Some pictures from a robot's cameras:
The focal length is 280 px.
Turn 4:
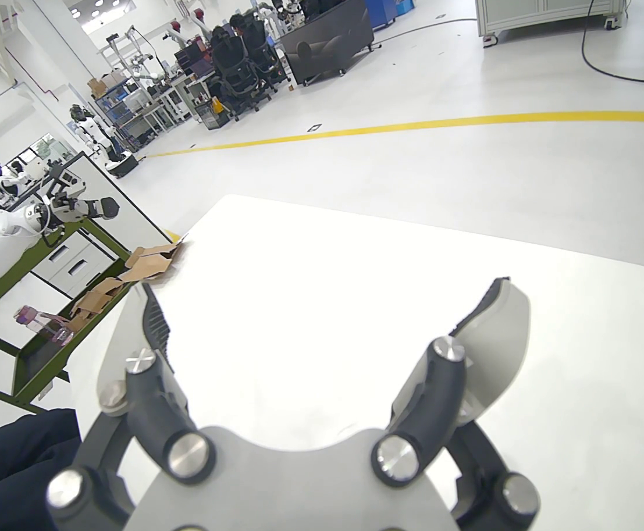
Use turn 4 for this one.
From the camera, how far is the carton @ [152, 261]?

Around 0.66 m

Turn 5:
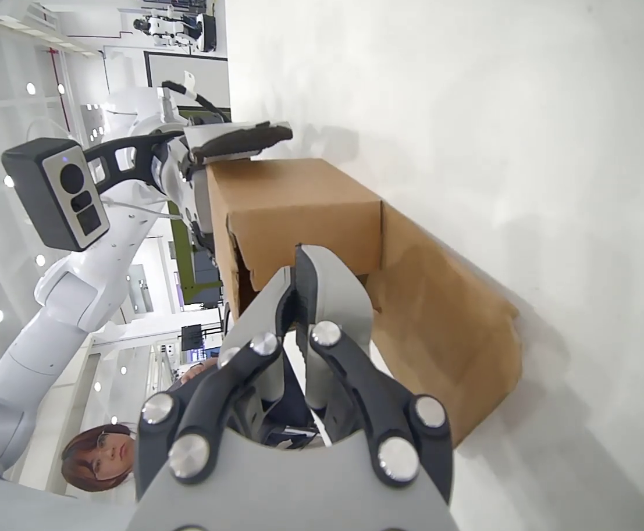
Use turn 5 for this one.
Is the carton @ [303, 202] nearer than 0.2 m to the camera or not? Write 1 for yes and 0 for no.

1

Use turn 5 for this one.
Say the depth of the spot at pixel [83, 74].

Around 4.82 m

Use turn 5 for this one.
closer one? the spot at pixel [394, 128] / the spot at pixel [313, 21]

The spot at pixel [394, 128]

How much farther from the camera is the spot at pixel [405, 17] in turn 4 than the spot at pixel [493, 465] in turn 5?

4.03 m

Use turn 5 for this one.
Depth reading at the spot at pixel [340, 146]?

Around 0.17 m

